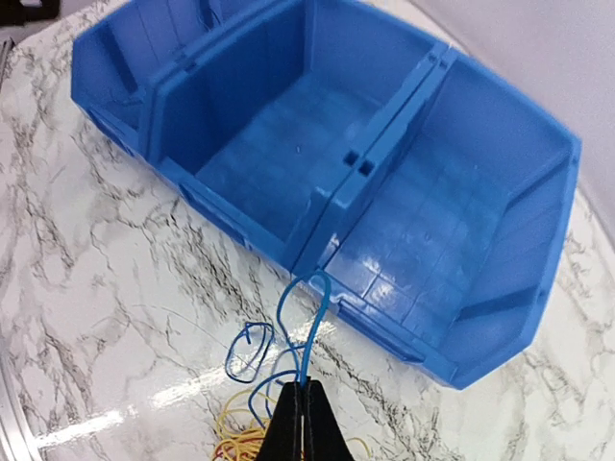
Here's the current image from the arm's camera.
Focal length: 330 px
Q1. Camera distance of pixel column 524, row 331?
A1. 0.160 m

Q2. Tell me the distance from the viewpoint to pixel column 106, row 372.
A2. 0.241 m

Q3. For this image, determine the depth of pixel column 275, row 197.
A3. 0.305 m

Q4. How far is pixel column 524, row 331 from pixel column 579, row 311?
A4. 0.221 m

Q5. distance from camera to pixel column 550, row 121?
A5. 0.224 m

